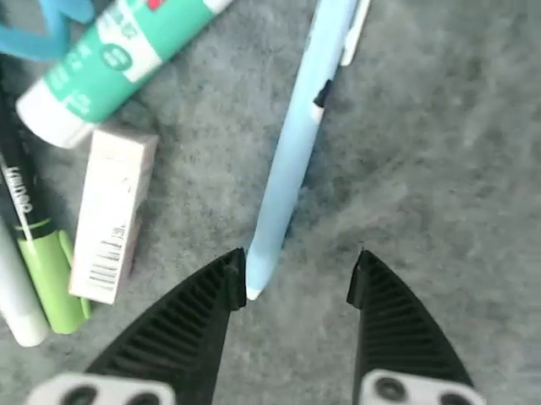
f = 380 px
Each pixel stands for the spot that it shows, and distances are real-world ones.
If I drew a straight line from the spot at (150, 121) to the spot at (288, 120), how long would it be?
About 4.7 centimetres, straight-line.
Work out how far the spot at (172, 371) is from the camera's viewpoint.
The camera is 8.2 centimetres from the spot at (172, 371).
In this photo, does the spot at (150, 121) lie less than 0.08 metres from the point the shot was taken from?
No.
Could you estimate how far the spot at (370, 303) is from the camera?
Roughly 10.4 centimetres.
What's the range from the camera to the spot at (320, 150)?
13.1 centimetres from the camera.
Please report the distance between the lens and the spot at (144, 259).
It's roughly 14.5 centimetres from the lens.
